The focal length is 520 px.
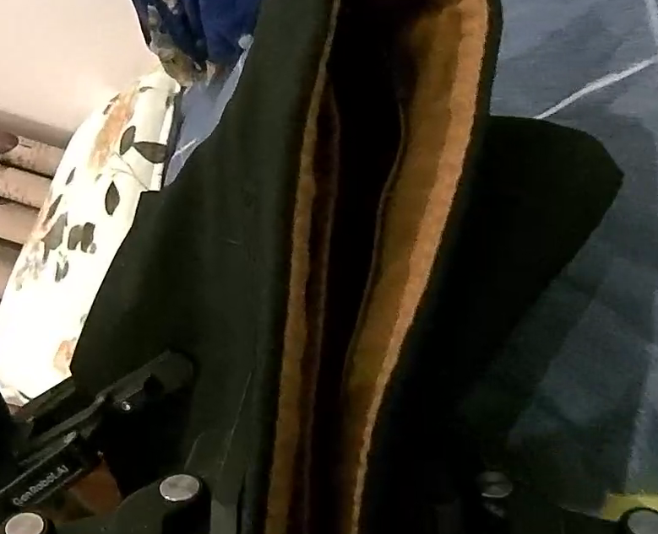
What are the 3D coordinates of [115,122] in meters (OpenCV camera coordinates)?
(-0.346, -0.232, 0.768)

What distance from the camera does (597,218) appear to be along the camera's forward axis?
0.403 feet

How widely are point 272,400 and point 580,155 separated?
0.097 meters

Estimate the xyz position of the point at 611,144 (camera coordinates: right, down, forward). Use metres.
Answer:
(0.081, -0.035, 0.130)

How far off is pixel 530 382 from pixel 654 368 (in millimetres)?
37

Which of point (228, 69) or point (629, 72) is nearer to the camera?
point (629, 72)

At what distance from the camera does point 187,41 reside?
46.9cm

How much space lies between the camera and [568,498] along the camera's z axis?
112mm

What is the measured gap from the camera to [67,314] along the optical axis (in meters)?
0.729

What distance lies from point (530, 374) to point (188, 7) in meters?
0.436

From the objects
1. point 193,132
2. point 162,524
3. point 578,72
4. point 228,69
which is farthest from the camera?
point 193,132

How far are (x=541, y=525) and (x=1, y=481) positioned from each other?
0.753 feet

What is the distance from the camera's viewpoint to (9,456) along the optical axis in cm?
20.4

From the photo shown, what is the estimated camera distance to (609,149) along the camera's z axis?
5.14 inches

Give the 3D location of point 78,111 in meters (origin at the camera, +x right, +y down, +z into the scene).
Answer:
(-0.517, -0.319, 0.952)

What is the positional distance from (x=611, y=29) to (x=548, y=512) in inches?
5.67

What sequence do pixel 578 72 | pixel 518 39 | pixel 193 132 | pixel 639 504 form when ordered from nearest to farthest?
pixel 639 504 → pixel 578 72 → pixel 518 39 → pixel 193 132

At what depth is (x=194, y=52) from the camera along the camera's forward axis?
48.4cm

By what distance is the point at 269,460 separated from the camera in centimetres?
7.6

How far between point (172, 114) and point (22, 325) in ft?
1.489

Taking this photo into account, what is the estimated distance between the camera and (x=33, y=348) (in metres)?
0.765

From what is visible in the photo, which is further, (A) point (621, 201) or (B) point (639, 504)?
(A) point (621, 201)
